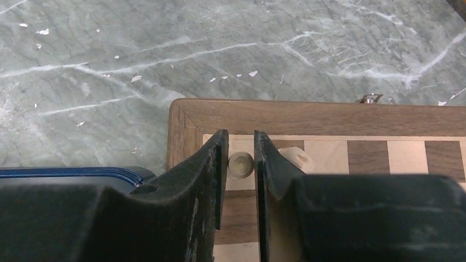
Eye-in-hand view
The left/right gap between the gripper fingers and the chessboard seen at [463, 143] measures 16.2 cm to the right.
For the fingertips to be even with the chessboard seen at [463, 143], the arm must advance 3.1 cm.
